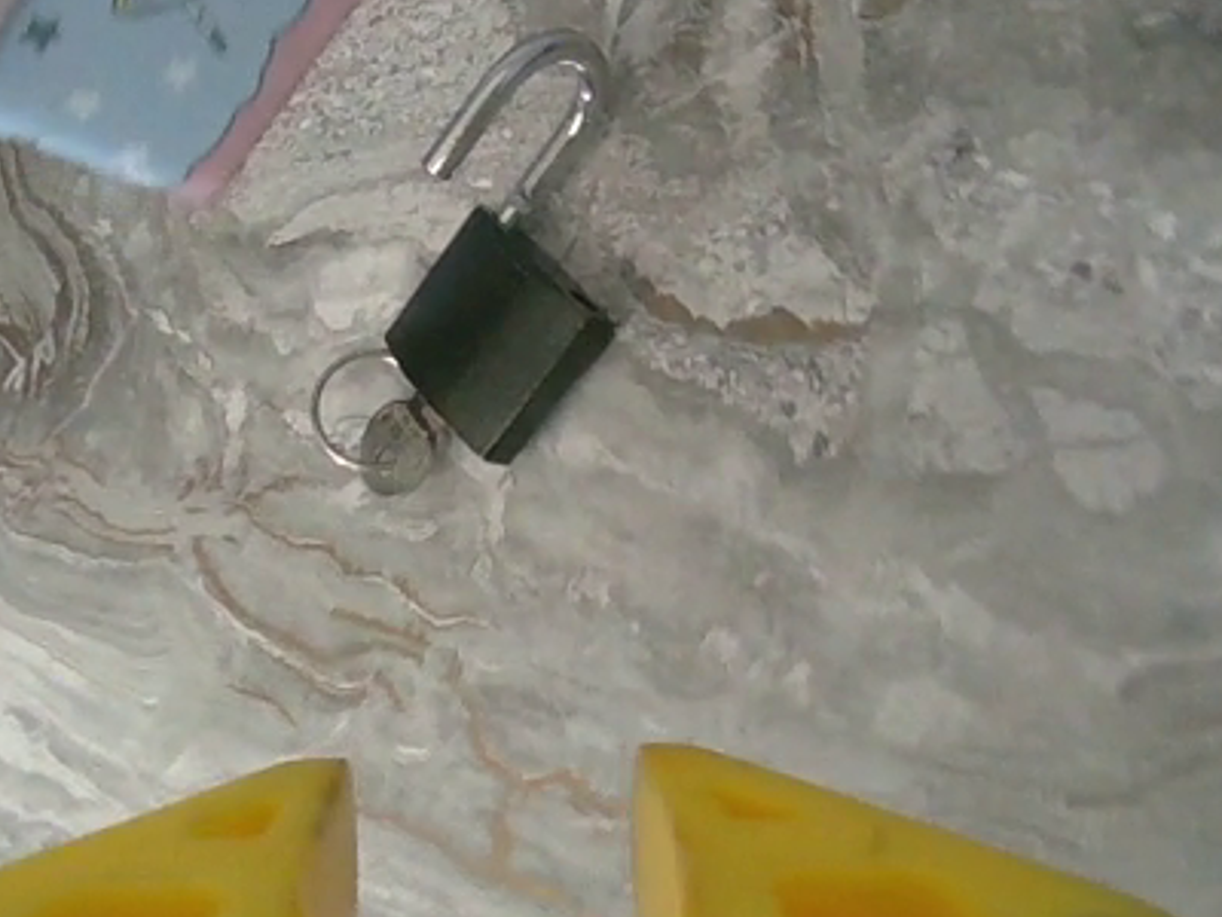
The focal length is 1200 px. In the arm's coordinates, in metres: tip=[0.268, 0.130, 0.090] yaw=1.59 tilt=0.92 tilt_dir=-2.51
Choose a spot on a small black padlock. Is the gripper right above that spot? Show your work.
Small black padlock: pixel (496, 334)
Where the gripper would land: (855, 757)
Error right in the picture ≈ -0.046 m
Error up in the picture ≈ 0.063 m
Picture right, in the arm's axes = (cos(yaw), sin(yaw)) = (cos(1.59), sin(1.59)) = (-0.019, 1.000)
Picture up, in the arm's axes = (-sin(yaw), cos(yaw)) = (-1.000, -0.019)
Move = error right × picture right + error up × picture up = -0.046 × (-0.019, 1.000) + 0.063 × (-1.000, -0.019) = (-0.062, -0.047) m
Target = tip + move = (0.268, 0.130) + (-0.062, -0.047) = (0.206, 0.083) m
Distance to move = √((-0.062)² + (-0.047)²) = 0.078 m
Lined up (within 0.02 m)? 0.078 ≥ 0.02, so no
